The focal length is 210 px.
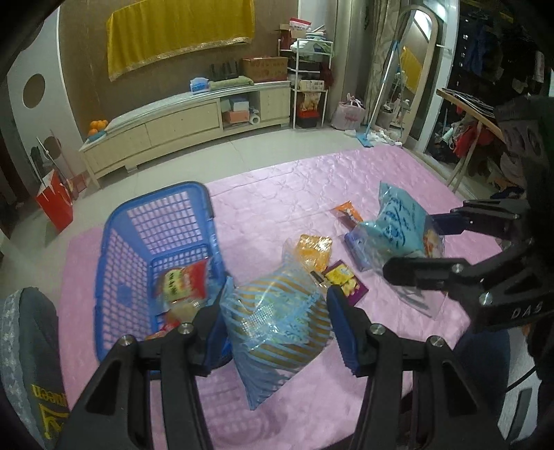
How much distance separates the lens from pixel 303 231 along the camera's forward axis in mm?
402

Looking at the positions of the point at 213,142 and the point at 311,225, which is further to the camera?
the point at 213,142

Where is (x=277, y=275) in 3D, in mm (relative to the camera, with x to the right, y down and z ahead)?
(-1, 22, 109)

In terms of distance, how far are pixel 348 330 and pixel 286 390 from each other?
0.230 metres

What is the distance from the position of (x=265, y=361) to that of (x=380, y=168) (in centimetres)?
61.1

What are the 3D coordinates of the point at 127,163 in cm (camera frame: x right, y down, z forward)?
(-112.0, -50.4, 121.3)

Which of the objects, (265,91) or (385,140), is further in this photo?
(385,140)

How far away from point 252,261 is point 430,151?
212.9cm

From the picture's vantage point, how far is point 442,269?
0.286 ft

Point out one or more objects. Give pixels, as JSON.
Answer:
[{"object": "dark garment", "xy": [42, 398]}]

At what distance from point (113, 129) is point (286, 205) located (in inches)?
54.97

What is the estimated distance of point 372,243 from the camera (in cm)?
11.5

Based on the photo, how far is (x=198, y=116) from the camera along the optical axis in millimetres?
1265

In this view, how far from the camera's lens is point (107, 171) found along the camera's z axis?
1.146 metres

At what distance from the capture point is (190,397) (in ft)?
0.140

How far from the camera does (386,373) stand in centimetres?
5.0

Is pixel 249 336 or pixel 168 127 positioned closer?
pixel 249 336

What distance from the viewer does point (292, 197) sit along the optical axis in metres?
0.461
